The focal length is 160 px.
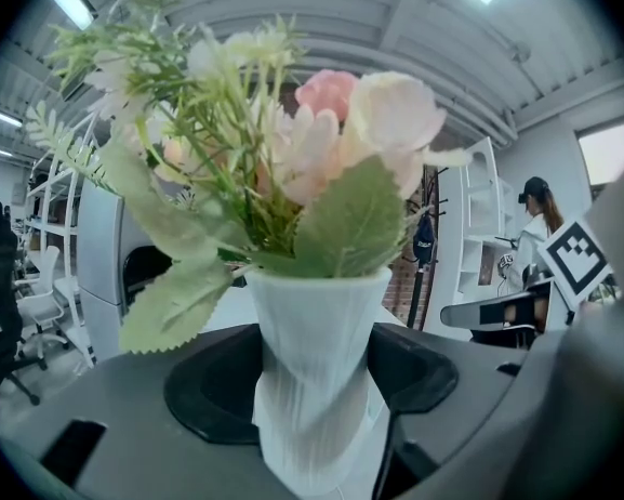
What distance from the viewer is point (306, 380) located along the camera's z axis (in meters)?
0.07

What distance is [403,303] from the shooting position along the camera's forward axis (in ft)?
4.05

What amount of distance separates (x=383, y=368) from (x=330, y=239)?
6.7cm

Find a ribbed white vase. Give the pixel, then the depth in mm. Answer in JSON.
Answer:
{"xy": [314, 389], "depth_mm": 67}

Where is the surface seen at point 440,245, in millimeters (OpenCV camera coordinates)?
(1043, -37, 1129)

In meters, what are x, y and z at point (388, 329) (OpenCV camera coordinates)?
(0.039, 0.040, 0.073)

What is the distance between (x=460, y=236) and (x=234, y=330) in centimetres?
142.7

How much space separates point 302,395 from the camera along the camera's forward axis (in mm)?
69

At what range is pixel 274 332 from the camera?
2.58 inches

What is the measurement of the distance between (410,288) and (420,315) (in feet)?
0.93

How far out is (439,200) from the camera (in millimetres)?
1135

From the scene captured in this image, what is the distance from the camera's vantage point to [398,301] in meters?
1.23

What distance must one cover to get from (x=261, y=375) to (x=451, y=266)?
1.43 metres

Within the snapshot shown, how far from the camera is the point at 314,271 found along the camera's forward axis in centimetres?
6.1

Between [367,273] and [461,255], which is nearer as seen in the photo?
[367,273]

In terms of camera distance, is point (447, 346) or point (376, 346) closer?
point (447, 346)

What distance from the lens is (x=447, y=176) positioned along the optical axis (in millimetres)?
1040

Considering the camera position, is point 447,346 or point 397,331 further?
point 397,331
